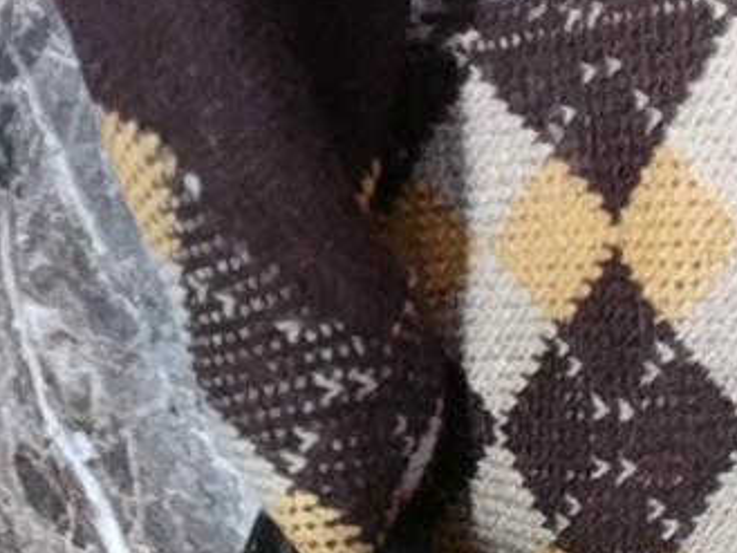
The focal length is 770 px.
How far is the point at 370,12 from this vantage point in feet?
0.279

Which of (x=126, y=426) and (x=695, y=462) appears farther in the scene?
(x=126, y=426)

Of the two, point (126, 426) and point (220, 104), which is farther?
point (126, 426)

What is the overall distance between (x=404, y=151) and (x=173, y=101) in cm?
3.0

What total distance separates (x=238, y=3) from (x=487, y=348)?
0.048m

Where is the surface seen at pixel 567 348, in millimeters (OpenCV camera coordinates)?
(23, 8, 85)

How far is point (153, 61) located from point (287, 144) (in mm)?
17

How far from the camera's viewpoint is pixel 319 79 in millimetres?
80

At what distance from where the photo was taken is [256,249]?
0.078 metres

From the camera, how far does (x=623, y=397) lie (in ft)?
0.270

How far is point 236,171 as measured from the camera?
0.252 ft

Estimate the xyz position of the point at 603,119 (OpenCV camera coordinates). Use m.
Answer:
(0.026, -0.017, 0.082)

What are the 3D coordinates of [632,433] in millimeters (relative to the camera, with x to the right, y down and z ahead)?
(30, 18, 82)

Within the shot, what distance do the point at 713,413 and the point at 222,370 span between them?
5.4 cm

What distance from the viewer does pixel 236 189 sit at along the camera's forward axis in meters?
0.077

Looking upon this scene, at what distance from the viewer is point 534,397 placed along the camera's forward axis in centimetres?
8.8

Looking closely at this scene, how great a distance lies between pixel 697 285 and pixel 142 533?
0.093 metres

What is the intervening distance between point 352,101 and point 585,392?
0.042 meters

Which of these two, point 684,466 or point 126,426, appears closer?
point 684,466

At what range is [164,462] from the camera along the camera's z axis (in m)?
0.116

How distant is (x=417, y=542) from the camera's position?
3.35 inches
